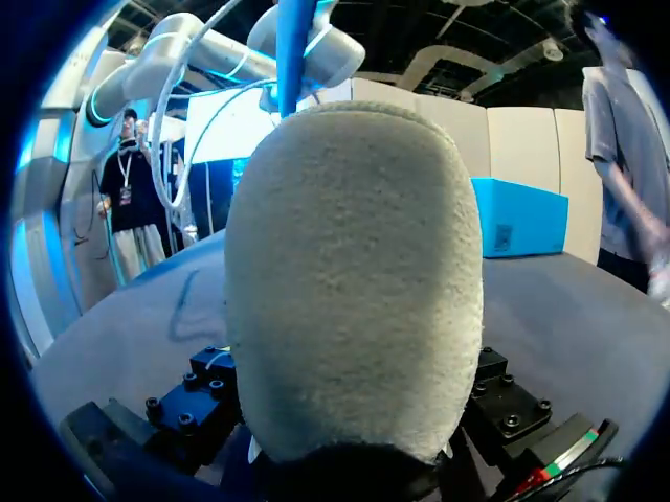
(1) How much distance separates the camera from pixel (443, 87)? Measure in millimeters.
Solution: 3608 mm
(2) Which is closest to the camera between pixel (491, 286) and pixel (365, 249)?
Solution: pixel (365, 249)
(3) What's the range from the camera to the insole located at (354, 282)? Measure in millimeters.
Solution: 48 mm
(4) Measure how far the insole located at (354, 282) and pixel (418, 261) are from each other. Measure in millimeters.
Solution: 15 mm
